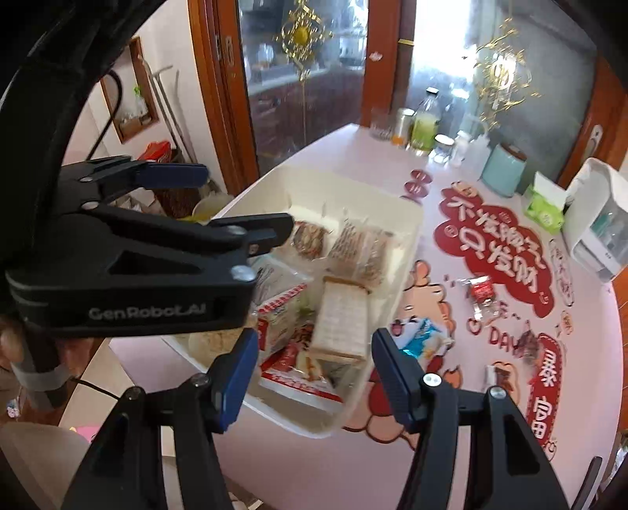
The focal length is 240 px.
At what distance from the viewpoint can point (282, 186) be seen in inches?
15.32

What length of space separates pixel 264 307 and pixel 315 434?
12.7 centimetres

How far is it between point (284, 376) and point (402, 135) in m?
0.652

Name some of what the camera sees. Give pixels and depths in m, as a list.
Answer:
- bin [408,220]: 0.326 m
- pink table [353,165]: 0.523 m

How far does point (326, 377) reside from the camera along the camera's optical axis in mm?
222

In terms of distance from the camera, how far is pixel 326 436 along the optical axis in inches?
6.71

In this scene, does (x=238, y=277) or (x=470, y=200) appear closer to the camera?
(x=238, y=277)

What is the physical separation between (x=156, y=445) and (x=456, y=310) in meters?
0.369

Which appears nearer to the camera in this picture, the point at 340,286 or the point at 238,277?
the point at 238,277

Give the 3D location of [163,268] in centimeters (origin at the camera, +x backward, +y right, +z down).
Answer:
(-5.7, -4.2, 0.0)

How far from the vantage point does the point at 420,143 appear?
1.804 feet

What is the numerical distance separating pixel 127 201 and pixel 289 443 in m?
1.355

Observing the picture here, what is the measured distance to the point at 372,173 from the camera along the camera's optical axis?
50.3 centimetres

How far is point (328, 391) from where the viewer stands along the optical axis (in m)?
0.214

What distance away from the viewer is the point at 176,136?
3.302ft

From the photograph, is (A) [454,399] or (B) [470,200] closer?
(A) [454,399]

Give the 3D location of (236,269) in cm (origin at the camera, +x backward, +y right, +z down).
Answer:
(-6.6, -2.2, 0.0)

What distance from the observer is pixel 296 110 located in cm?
79.8
